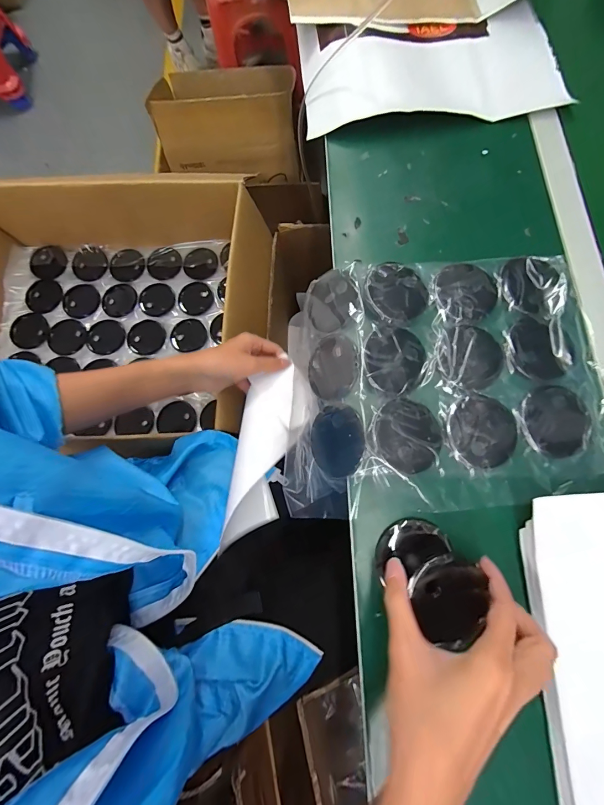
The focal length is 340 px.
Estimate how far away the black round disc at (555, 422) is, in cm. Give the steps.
Edges: (555, 385), (555, 458)
Real size ≈ 7.9 cm
Size in the image = 458 - 385 = 73 px
Depth = focal length · real size / size in the image = 340 · 7.9 / 73 = 36.8 cm
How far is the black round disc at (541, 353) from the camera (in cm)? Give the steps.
Edges: (509, 349), (572, 349)
Real size ≈ 7.2 cm
Size in the image = 572 - 509 = 63 px
Depth = focal length · real size / size in the image = 340 · 7.2 / 63 = 38.9 cm
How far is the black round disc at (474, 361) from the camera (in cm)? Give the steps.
Edges: (436, 357), (503, 357)
Real size ≈ 7.6 cm
Size in the image = 503 - 436 = 67 px
Depth = focal length · real size / size in the image = 340 · 7.6 / 67 = 38.6 cm
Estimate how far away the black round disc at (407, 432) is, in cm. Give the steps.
Edges: (407, 398), (407, 476)
Real size ≈ 8.1 cm
Size in the image = 476 - 398 = 78 px
Depth = focal length · real size / size in the image = 340 · 8.1 / 78 = 35.3 cm
